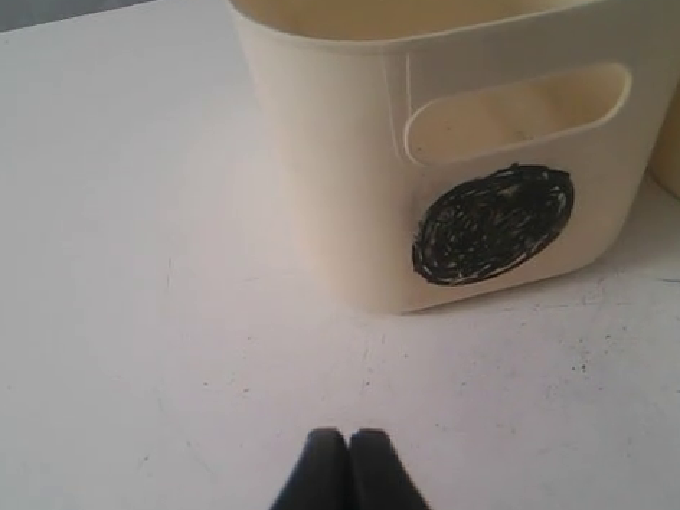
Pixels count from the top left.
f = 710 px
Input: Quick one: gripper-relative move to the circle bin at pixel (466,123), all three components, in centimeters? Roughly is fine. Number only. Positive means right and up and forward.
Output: +7, +2, +32
